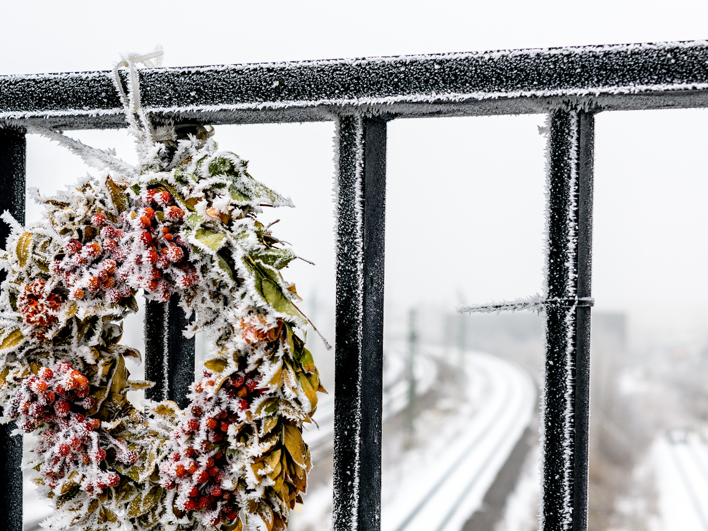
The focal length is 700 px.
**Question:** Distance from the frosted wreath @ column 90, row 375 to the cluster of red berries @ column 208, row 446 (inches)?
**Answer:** It's about 4.0 inches.

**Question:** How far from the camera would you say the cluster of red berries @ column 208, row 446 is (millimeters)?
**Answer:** Somewhere near 455 millimeters.

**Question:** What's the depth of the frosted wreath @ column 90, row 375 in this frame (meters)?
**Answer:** The depth is 0.489 meters.

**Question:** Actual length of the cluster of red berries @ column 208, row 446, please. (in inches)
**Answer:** Estimated 3.7 inches.

